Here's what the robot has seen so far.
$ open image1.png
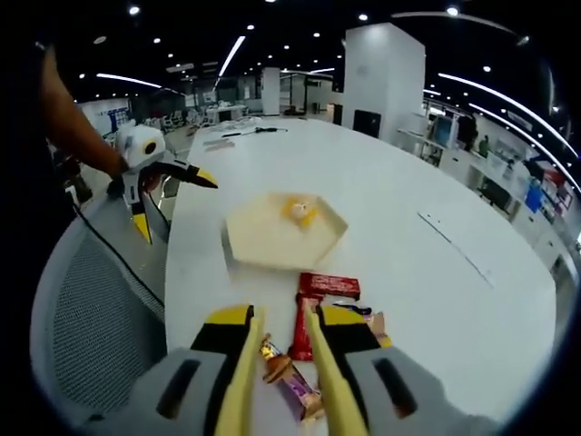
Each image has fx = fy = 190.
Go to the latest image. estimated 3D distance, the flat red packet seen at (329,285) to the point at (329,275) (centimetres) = 1.7
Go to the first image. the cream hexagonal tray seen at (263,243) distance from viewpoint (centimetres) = 32.4
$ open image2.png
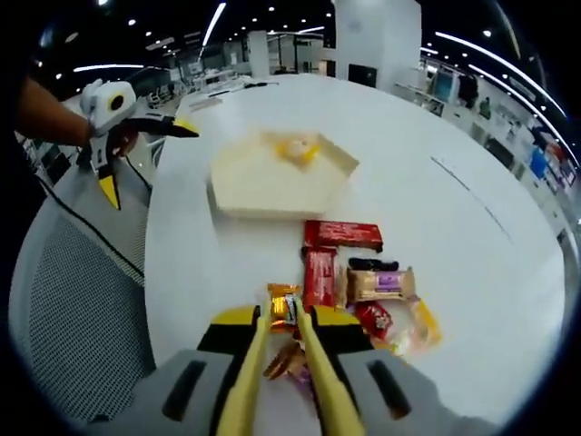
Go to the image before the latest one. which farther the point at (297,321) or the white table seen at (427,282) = white table seen at (427,282)
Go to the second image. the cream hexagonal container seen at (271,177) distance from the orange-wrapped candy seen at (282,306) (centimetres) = 19.7
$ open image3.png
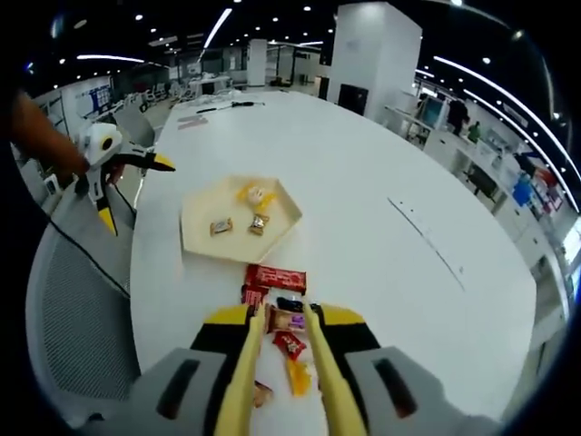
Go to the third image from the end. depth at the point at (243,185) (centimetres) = 50.8
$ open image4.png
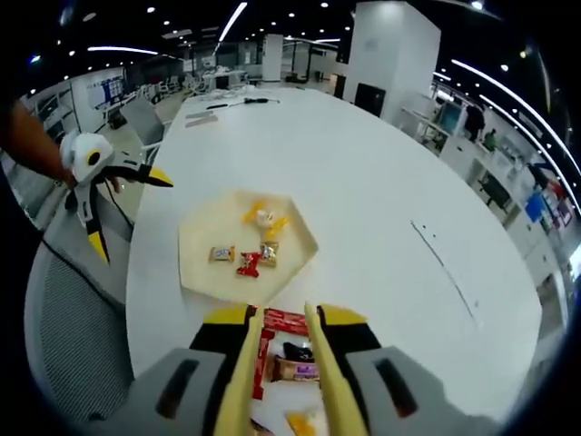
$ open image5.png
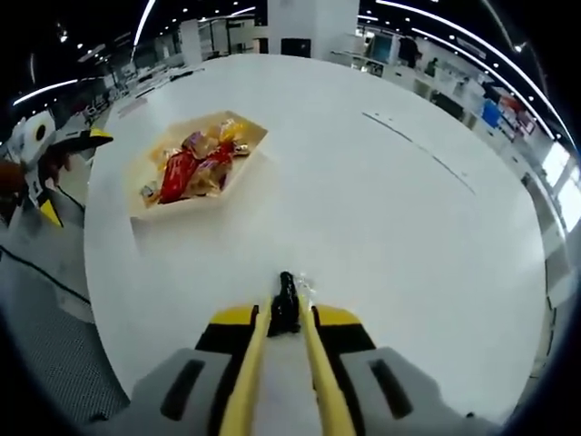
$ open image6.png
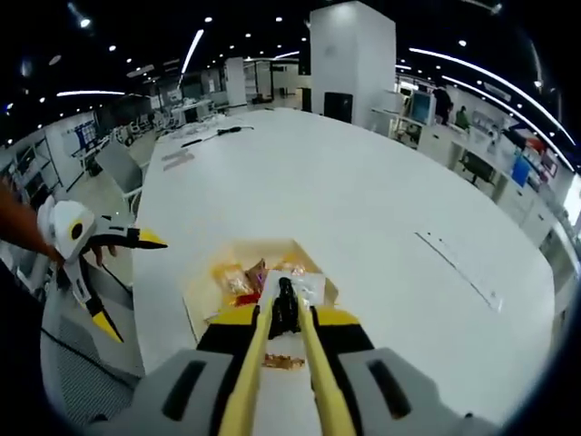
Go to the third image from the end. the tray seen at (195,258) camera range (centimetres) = 26.9
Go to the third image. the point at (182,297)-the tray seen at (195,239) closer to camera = point at (182,297)
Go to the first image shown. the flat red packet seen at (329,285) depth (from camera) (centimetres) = 24.9
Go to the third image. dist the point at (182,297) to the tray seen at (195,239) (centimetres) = 10.3
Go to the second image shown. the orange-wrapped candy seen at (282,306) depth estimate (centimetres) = 12.8
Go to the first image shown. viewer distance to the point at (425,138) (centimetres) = 182.5
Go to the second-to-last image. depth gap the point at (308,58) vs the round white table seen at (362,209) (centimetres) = 64.9
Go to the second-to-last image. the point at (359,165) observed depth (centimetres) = 24.1
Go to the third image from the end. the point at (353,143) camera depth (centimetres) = 61.2
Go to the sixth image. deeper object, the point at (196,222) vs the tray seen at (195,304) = point at (196,222)
